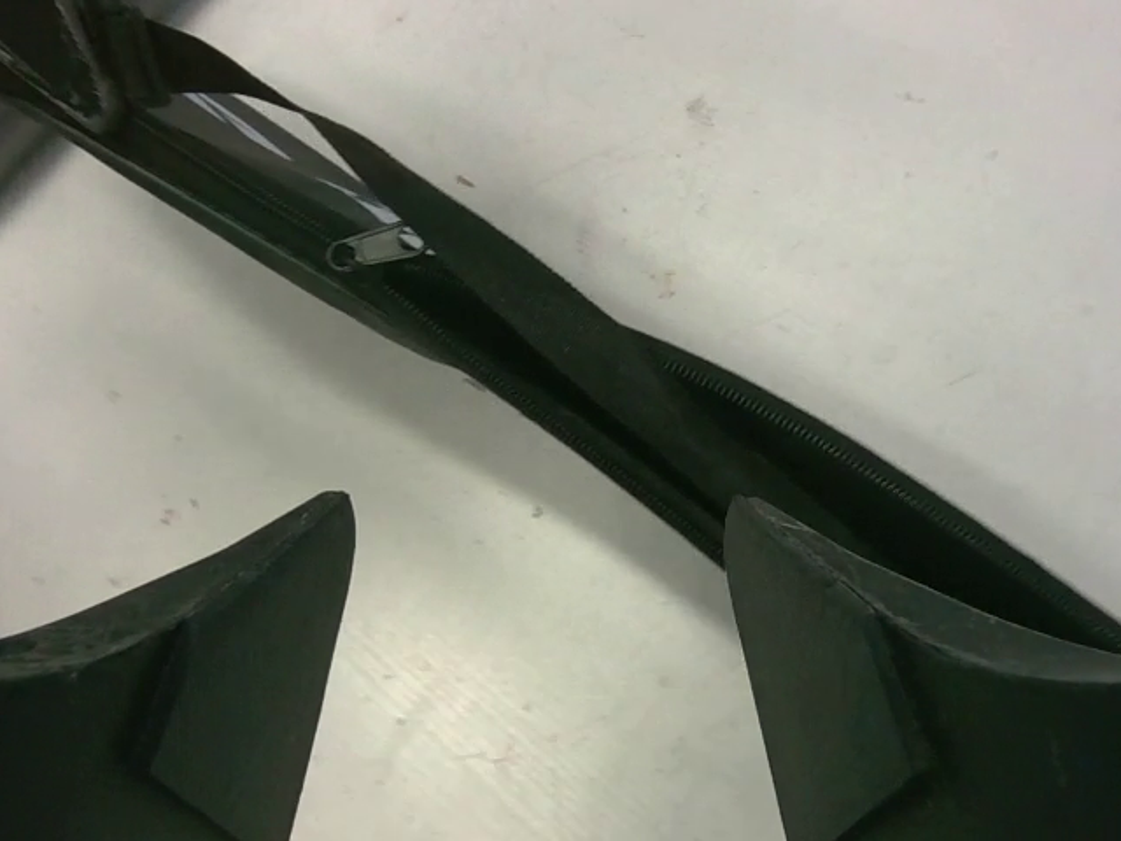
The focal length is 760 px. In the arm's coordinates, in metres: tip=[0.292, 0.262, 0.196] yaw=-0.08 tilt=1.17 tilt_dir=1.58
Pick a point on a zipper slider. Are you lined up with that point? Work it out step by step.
Zipper slider: at (389, 244)
Spot straight below the gripper: (637, 584)
Gap right in the image ~ -0.050 m
Gap up in the image ~ 0.081 m
Image right, in the arm's axes = (cos(yaw), sin(yaw)) = (cos(-0.08), sin(-0.08)) = (0.997, -0.080)
Image up, in the arm's axes = (-sin(yaw), cos(yaw)) = (0.080, 0.997)
Move = gap right * image right + gap up * image up = -0.050 * (0.997, -0.080) + 0.081 * (0.080, 0.997) = (-0.043, 0.085) m
Goal = tip + move = (0.292, 0.262) + (-0.043, 0.085) = (0.249, 0.347) m
Distance to move = sqrt((-0.043)**2 + 0.085**2) = 0.095 m
Lined up (within 0.02 m)? 0.095 >= 0.02, so no
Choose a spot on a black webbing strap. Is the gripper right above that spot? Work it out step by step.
Black webbing strap: at (69, 53)
Spot straight below the gripper: (637, 584)
Gap right in the image ~ -0.116 m
Gap up in the image ~ 0.115 m
Image right, in the arm's axes = (cos(yaw), sin(yaw)) = (cos(-0.08), sin(-0.08)) = (0.997, -0.080)
Image up, in the arm's axes = (-sin(yaw), cos(yaw)) = (0.080, 0.997)
Move = gap right * image right + gap up * image up = -0.116 * (0.997, -0.080) + 0.115 * (0.080, 0.997) = (-0.106, 0.124) m
Goal = tip + move = (0.292, 0.262) + (-0.106, 0.124) = (0.186, 0.386) m
Distance to move = sqrt((-0.106)**2 + 0.124**2) = 0.163 m
Lined up (within 0.02 m)? 0.163 >= 0.02, so no
